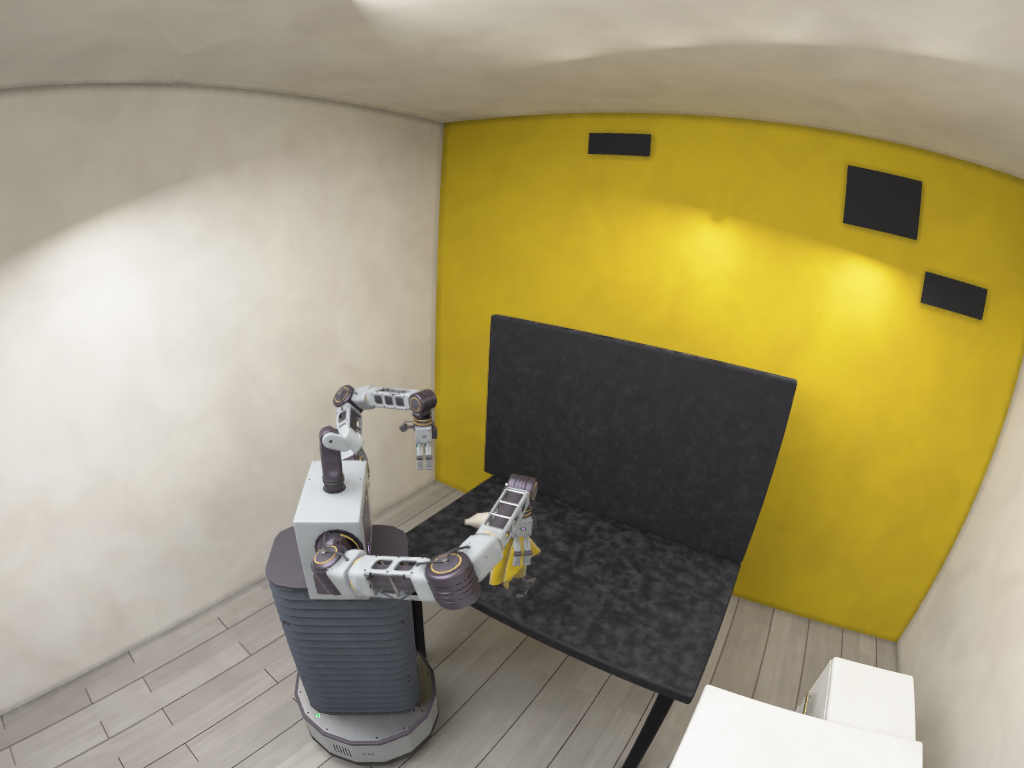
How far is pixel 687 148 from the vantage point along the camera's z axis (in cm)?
212.6

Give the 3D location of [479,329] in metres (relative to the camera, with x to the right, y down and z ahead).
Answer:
(-0.210, -0.352, 3.125)

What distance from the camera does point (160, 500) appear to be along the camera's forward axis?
73.02 inches

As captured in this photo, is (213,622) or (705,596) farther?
(213,622)

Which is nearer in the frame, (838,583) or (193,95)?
(193,95)

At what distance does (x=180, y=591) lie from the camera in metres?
1.99

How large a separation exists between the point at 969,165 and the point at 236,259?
3455 millimetres

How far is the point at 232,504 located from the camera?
222.6cm

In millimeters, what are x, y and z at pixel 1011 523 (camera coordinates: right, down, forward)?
(2129, 595, 1225)

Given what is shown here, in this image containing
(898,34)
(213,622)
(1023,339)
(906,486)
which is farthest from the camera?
(213,622)

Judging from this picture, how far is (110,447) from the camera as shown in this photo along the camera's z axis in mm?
1603

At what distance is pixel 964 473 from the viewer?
65.85 inches

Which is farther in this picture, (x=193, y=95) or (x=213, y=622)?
(x=213, y=622)

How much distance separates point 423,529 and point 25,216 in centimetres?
209.0

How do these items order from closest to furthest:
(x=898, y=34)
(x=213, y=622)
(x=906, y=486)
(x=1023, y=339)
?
(x=898, y=34) → (x=1023, y=339) → (x=906, y=486) → (x=213, y=622)

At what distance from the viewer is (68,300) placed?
52.44 inches

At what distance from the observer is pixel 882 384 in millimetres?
1873

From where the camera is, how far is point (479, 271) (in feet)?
9.87

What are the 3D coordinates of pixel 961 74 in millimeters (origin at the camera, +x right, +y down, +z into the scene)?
(1226, -844, 719)

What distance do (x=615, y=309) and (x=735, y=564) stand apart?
57.06 inches

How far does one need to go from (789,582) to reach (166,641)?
3462 mm

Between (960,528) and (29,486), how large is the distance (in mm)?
4388

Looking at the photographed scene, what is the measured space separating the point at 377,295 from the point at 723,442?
207.9cm
